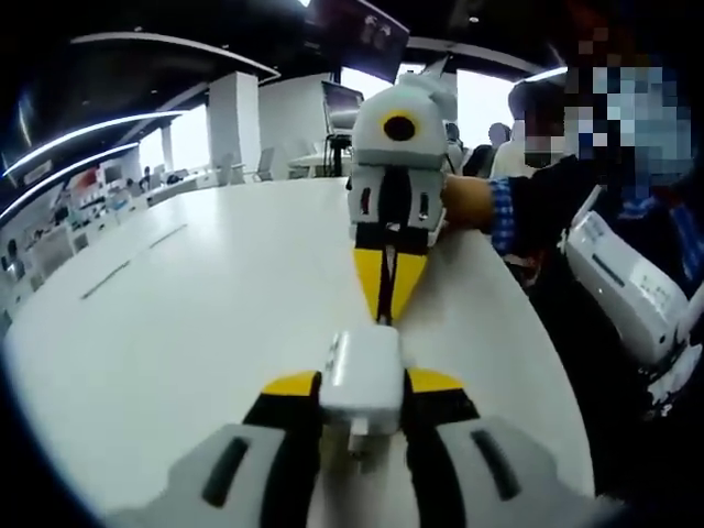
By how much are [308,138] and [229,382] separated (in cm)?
528.9

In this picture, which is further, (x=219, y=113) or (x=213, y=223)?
(x=219, y=113)

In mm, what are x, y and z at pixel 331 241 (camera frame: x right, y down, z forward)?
(-32, -28, 296)

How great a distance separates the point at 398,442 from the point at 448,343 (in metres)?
0.077

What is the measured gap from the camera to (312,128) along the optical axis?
437.9 cm

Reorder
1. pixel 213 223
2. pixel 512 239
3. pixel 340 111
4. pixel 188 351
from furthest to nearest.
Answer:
pixel 340 111
pixel 213 223
pixel 512 239
pixel 188 351

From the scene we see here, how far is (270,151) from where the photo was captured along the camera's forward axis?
3.099 meters

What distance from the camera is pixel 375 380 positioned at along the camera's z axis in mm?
85

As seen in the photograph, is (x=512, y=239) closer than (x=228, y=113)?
Yes

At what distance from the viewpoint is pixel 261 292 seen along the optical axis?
7.90 inches

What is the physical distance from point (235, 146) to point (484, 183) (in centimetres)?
457.4

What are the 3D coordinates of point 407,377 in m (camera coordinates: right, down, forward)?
(0.023, 0.051, 0.093)

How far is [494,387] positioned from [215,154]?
5.142 metres

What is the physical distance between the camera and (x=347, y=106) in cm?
82.8

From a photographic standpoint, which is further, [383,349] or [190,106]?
[190,106]

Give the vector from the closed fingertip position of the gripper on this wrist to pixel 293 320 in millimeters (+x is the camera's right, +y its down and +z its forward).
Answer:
(-46, -7, 44)

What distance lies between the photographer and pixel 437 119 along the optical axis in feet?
0.469

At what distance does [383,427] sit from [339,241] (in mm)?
238

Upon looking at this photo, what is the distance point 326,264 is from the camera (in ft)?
0.797

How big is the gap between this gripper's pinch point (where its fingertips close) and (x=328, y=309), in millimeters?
61

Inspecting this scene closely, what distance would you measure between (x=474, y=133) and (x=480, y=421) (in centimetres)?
503.5

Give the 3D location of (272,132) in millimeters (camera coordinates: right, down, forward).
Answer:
(-1961, -3025, 4514)

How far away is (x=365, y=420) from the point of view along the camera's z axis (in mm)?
75

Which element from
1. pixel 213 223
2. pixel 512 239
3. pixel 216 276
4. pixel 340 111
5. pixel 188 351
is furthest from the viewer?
pixel 340 111

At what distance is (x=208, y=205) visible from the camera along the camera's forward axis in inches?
22.17

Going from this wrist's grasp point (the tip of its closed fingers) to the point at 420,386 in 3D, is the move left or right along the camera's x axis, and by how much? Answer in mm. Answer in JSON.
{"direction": "right", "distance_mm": 29}

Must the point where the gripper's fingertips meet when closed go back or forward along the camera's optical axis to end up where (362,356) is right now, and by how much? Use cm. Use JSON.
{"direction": "back", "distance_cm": 2.6}
